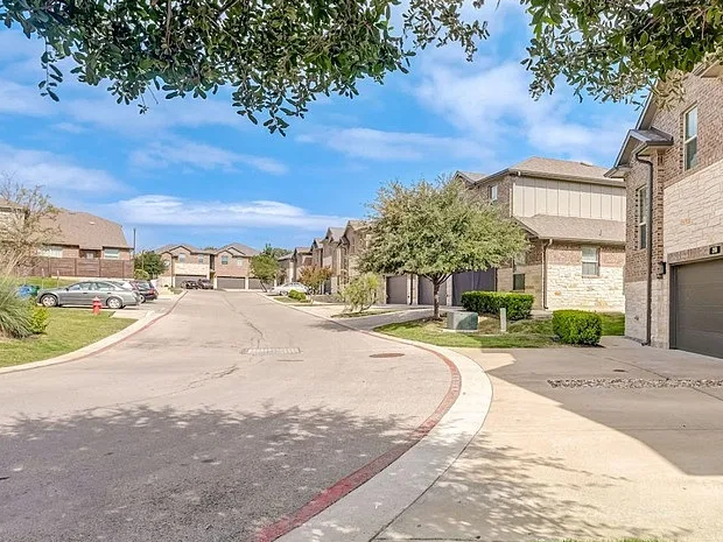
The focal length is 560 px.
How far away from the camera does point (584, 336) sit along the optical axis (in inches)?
603

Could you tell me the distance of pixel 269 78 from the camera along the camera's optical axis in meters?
4.60

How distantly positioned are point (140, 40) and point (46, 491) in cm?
361

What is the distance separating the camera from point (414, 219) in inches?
823

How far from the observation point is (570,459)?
500 cm

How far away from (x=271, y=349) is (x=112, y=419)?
9.02 m

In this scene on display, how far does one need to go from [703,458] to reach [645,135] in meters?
13.2

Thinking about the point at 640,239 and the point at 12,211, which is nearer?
the point at 640,239

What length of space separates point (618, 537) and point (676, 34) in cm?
407

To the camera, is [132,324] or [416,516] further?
[132,324]

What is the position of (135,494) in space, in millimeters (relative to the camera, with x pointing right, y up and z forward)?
(-1758, -1784, 4679)

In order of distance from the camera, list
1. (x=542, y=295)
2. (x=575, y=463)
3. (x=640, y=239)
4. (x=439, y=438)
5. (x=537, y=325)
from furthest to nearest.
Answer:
(x=542, y=295), (x=537, y=325), (x=640, y=239), (x=439, y=438), (x=575, y=463)

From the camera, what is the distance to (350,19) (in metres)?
4.29

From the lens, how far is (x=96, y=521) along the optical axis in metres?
4.15

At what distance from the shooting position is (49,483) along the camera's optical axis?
507 centimetres

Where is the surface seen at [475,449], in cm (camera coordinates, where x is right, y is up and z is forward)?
(115, -179, 550)

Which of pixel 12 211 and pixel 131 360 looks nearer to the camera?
pixel 131 360

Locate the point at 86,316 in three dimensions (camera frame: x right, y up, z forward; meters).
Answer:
(-11.69, -2.03, 26.13)

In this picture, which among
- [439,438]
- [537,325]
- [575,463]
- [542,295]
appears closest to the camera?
[575,463]

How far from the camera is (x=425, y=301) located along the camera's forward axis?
40.1 m

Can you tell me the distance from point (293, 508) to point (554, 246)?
1019 inches

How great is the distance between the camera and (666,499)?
392cm

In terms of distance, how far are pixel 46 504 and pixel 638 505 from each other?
4450 mm
